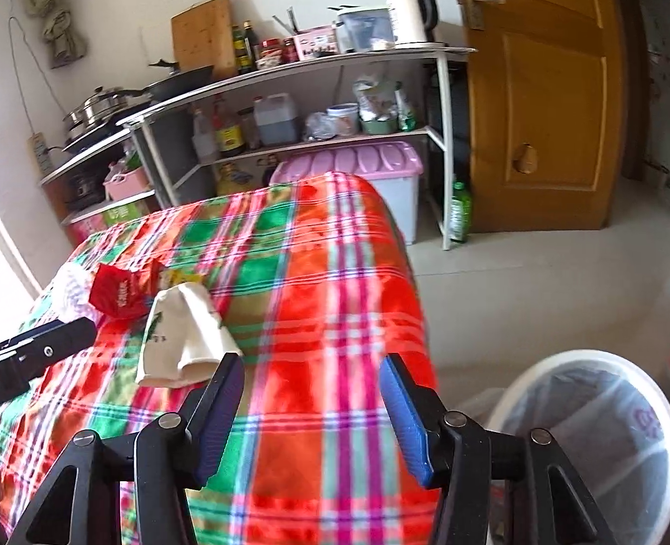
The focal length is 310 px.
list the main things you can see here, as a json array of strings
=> ["plaid tablecloth", "red wrapper", "cream cloth item", "trash bin", "storage bin", "shelves", "bottles", "frying pan", "cooking pot", "cutting board", "door", "gripper fingers"]
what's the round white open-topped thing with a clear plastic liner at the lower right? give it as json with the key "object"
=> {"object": "trash bin"}
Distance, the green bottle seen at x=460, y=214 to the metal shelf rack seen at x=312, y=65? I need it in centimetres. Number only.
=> 72.3
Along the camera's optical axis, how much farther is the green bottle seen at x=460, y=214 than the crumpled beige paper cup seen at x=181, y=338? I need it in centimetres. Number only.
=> 83.3
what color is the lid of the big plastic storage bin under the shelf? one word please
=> pink
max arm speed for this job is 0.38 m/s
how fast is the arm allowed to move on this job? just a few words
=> up to 0.38 m/s
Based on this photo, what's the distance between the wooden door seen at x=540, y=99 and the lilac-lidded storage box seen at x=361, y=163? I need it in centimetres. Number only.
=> 74.9
